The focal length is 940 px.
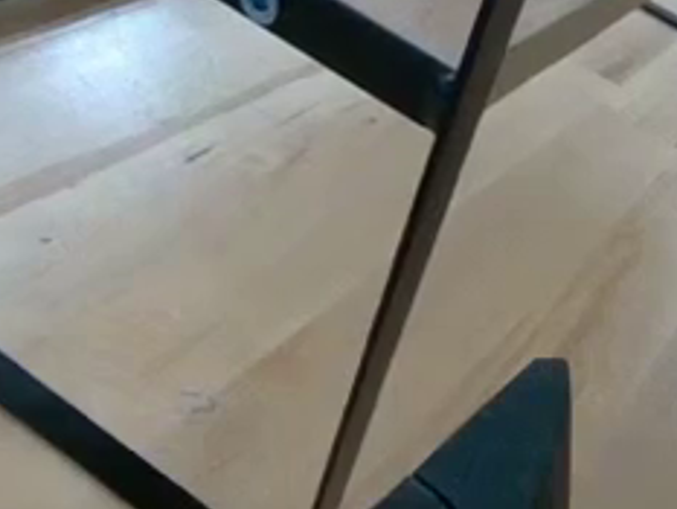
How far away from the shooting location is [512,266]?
0.329 m

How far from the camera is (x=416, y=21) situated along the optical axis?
0.453ft

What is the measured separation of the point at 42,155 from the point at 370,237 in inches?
4.17

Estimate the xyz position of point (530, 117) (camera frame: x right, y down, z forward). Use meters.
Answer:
(0.083, -0.060, 0.403)

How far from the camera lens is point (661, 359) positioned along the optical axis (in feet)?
1.010

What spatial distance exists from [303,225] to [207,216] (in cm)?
3.0

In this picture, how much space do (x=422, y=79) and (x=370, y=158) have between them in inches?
8.88

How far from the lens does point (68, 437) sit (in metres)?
0.251

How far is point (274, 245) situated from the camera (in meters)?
0.315

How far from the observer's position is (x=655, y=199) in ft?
1.237

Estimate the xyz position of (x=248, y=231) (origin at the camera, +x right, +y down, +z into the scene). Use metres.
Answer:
(-0.027, -0.008, 0.318)

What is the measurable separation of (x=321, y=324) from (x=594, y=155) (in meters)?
0.163

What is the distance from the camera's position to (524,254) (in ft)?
1.101

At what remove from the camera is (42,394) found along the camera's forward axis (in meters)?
0.259

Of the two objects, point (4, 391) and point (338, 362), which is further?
point (338, 362)

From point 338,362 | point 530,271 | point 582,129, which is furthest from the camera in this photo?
point 582,129

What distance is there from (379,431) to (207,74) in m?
0.173

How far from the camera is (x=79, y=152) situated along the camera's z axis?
0.331m

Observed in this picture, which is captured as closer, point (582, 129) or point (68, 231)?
point (68, 231)

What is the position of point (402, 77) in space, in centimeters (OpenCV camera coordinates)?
(0.9, -2.5, 13.6)

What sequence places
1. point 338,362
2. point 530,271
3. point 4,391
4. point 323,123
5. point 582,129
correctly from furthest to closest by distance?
point 582,129 → point 323,123 → point 530,271 → point 338,362 → point 4,391

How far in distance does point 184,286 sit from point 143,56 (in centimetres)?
12.0
